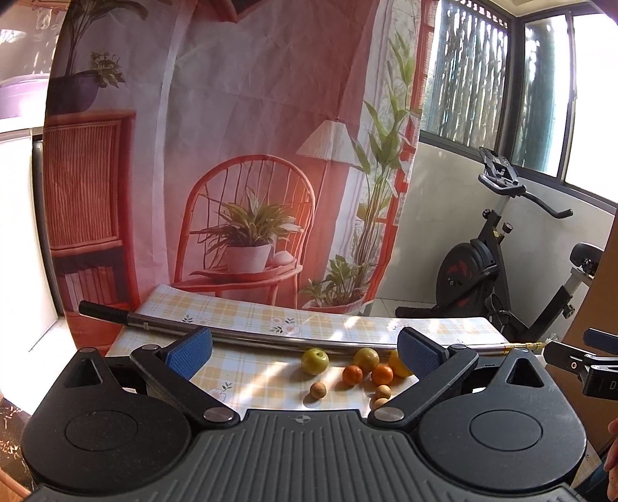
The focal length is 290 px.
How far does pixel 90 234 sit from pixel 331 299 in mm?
864

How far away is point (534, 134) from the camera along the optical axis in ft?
4.124

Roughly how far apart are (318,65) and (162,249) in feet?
2.067

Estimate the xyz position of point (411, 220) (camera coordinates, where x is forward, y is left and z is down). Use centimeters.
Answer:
(156.7, -61.9, -23.5)

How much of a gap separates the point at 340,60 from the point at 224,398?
86.7 cm

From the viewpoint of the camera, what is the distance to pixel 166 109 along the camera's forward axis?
0.497 meters

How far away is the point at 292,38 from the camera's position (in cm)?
57.4

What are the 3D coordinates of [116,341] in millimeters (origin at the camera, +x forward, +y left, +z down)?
(438, 344, 148)

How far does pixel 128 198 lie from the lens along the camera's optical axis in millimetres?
528

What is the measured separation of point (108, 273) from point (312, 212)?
59.9 cm

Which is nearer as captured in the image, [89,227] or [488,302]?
[89,227]

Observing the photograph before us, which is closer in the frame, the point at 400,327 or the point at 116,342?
the point at 116,342

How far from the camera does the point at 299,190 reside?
0.806 m

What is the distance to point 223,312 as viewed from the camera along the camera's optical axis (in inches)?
23.50

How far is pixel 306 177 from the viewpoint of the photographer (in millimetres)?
800

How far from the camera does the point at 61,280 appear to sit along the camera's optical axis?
48.4 cm

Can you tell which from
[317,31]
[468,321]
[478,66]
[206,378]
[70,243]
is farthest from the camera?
[478,66]

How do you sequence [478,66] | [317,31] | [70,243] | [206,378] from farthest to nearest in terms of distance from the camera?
[478,66]
[317,31]
[70,243]
[206,378]

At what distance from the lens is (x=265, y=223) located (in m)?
0.782

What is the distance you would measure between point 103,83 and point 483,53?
81.62 inches

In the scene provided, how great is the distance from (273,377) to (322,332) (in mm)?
170

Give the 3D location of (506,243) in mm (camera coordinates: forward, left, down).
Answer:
(1316, -1132, -100)

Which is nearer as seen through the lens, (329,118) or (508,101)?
(329,118)
